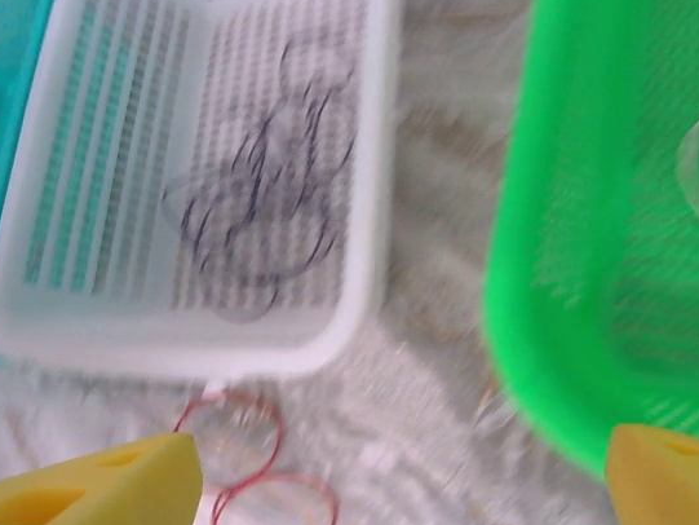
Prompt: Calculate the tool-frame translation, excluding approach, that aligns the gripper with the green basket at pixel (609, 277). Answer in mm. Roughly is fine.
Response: 112 to the right and 49 down

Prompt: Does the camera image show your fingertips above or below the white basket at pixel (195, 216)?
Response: below

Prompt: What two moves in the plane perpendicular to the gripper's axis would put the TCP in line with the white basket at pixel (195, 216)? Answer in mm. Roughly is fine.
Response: 157 to the left and 64 down

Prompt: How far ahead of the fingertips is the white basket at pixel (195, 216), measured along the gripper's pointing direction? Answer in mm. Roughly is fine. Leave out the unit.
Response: 302

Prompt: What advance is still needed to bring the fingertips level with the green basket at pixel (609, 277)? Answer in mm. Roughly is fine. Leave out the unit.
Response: 168

